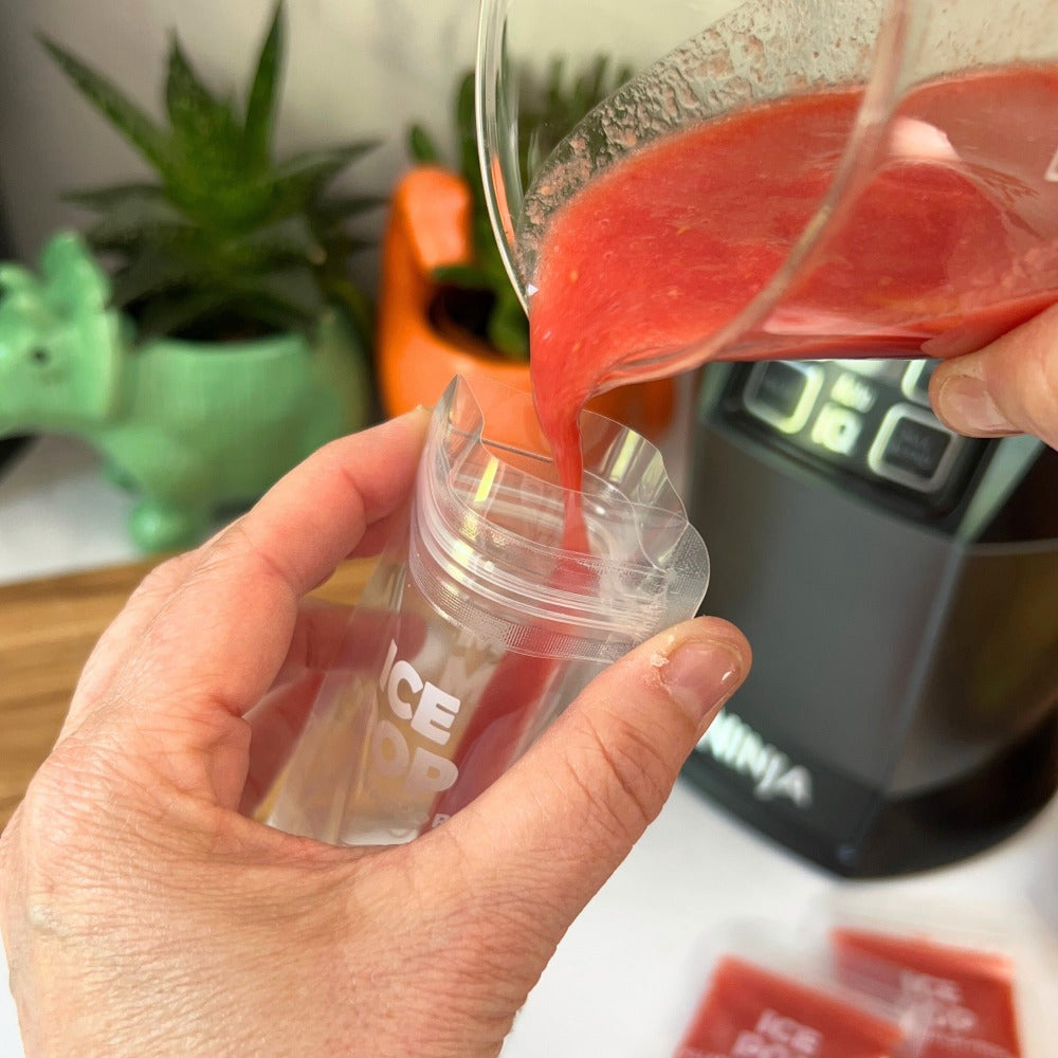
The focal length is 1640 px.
(1) how far away is the blender control panel from the camera in this shot
Tell me briefly.
Solution: 57.9 cm from the camera.
